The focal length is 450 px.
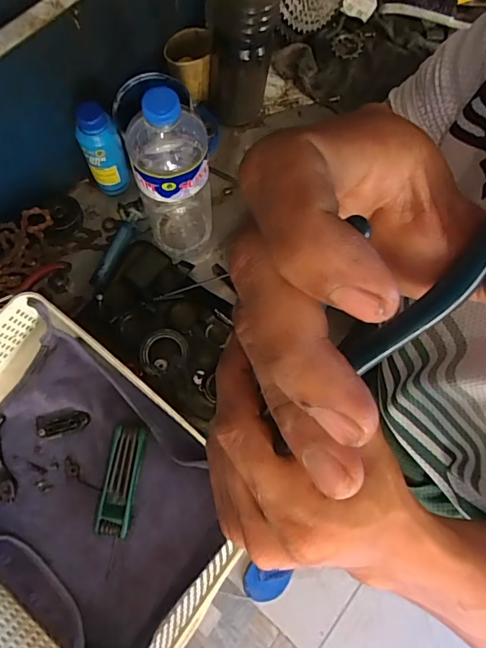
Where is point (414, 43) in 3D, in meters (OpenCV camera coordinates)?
(0.273, -0.451, 0.681)

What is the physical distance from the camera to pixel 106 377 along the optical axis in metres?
0.508

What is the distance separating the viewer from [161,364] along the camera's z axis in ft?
1.842

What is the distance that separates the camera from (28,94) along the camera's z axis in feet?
1.491

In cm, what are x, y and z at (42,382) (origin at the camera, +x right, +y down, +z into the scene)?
(-22.0, 6.0, 49.1)

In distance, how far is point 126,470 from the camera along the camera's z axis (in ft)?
1.604

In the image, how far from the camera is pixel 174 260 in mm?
587

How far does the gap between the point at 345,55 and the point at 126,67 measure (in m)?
0.364

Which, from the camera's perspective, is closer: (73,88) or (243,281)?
(243,281)

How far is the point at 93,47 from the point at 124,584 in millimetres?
572

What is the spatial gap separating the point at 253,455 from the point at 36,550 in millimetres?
408

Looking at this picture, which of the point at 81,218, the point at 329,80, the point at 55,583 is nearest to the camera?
the point at 55,583

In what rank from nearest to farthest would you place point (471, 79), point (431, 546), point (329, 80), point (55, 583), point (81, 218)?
point (431, 546), point (471, 79), point (55, 583), point (81, 218), point (329, 80)

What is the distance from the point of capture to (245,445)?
18.8cm

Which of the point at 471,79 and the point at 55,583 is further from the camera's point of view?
the point at 55,583

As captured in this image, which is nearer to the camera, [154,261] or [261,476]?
[261,476]

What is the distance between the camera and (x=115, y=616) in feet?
1.561

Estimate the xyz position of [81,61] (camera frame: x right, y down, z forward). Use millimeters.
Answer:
(-185, -300, 469)

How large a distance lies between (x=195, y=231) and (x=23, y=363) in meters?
0.266

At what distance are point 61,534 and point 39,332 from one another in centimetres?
21.7

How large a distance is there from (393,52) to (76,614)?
2.792 ft

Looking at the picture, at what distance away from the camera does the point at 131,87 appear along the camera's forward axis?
1.789 ft

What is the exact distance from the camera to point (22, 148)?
0.505 meters
